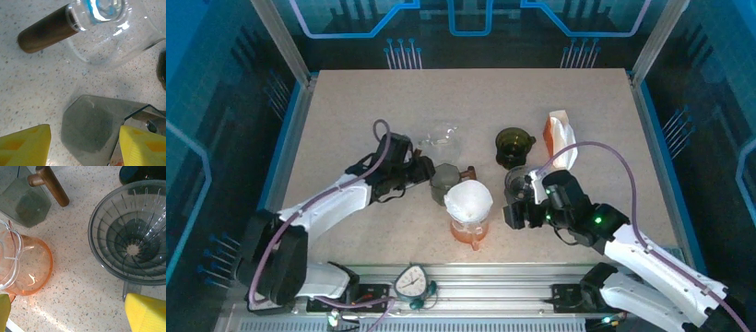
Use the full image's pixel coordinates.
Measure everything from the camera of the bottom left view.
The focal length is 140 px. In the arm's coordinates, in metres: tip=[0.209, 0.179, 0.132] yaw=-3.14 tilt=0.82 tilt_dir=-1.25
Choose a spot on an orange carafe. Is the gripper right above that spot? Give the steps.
Orange carafe: at (35, 269)
Spot straight below the gripper: (92, 296)
Gap right in the image ≈ -0.100 m
Gap up in the image ≈ 0.045 m
Image right, in the arm's axes = (cos(yaw), sin(yaw)) = (cos(-3.14), sin(-3.14)) = (-1.000, -0.002)
Image up, in the arm's axes = (-sin(yaw), cos(yaw)) = (0.002, -1.000)
Move = gap right * image right + gap up * image up = -0.100 * (-1.000, -0.002) + 0.045 * (0.002, -1.000) = (0.100, -0.045) m
New position = tip + move = (0.209, 0.179) + (0.100, -0.045) = (0.309, 0.134) m
Length of the move = sqrt(0.100^2 + (-0.045)^2) = 0.110 m
Lined up (within 0.02 m)? 0.110 >= 0.02, so no
